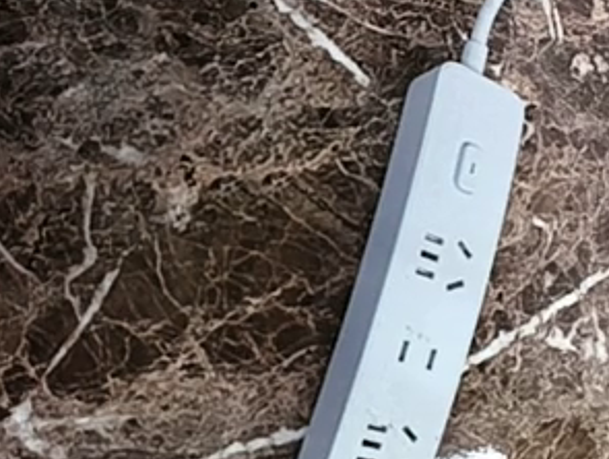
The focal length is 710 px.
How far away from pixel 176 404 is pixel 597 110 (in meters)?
0.239

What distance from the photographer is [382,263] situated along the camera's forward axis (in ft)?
0.829

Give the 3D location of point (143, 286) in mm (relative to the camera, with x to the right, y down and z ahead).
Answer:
(-56, 20, 242)

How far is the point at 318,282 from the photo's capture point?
26.8 centimetres

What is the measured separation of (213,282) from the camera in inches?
9.93

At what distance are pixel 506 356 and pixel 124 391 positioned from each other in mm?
164

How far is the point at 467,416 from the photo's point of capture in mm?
294

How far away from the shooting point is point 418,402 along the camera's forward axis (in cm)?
25.3

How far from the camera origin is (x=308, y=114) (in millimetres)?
268

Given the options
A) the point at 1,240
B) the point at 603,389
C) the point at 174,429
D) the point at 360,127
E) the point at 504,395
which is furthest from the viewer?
the point at 603,389

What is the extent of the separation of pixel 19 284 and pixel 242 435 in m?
0.098

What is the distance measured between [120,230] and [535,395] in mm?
199

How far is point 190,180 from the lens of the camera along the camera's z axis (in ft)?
0.819

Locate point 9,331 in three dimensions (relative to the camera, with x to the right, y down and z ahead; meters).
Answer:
(-0.099, 0.036, 0.224)

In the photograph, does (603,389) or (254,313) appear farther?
(603,389)

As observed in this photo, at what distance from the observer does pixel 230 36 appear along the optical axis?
256 mm

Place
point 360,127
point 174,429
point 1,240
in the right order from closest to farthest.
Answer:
point 1,240
point 174,429
point 360,127

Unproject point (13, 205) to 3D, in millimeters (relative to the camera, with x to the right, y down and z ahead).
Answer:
(-98, -7, 225)

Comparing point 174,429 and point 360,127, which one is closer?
point 174,429

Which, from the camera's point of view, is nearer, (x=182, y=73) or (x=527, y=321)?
(x=182, y=73)

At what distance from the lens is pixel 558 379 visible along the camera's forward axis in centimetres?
31.5

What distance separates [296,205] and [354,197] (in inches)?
0.96

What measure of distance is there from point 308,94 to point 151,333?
107 millimetres
